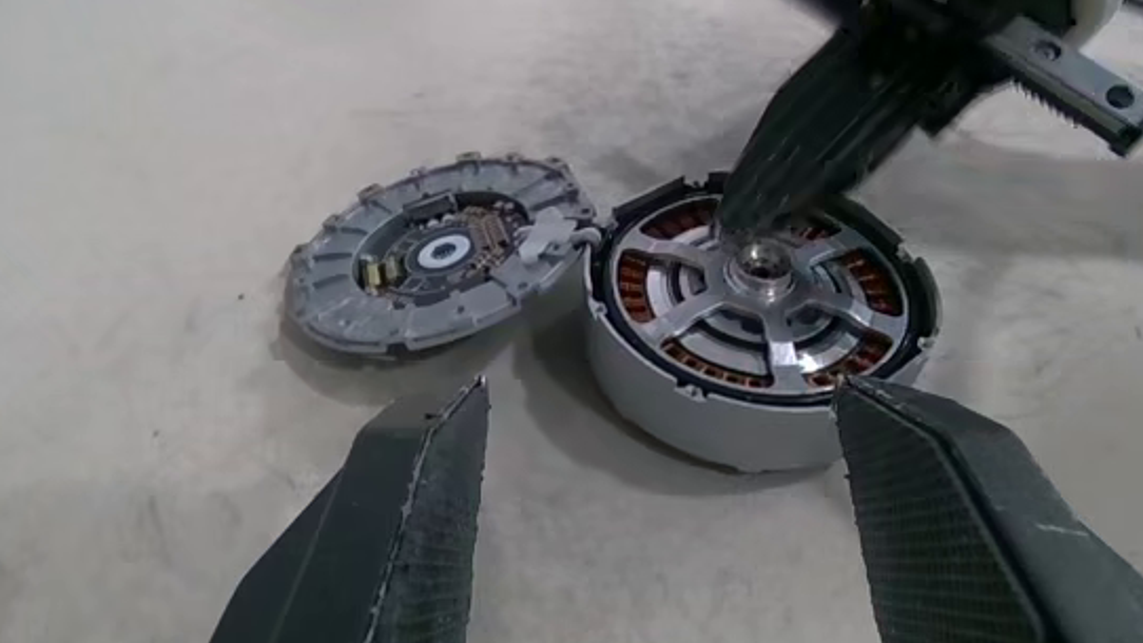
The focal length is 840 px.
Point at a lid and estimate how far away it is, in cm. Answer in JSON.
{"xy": [435, 256], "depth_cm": 22.9}
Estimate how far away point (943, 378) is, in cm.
21.4
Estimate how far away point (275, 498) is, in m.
0.19
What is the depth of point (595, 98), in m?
0.31
